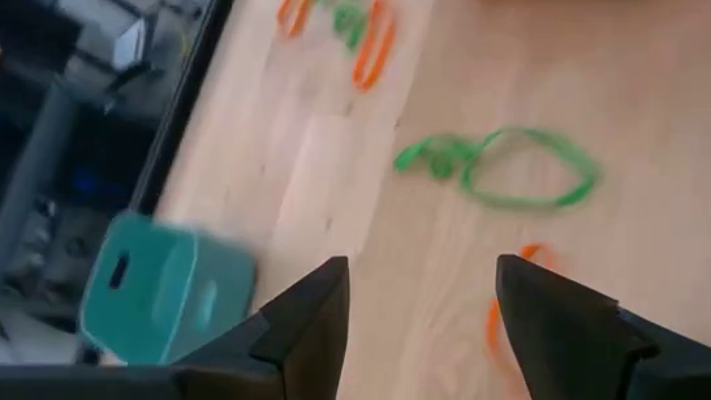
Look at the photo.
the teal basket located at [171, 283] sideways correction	8.1 inches to the left
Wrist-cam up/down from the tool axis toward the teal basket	Down
